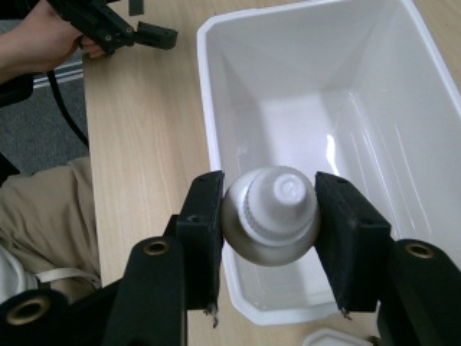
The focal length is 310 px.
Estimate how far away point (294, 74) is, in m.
0.329
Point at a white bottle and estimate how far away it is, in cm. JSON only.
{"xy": [270, 216], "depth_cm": 8.3}
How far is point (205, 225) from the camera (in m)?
0.072
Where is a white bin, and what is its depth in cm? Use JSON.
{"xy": [332, 97], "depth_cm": 36.7}
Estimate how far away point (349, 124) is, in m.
0.355
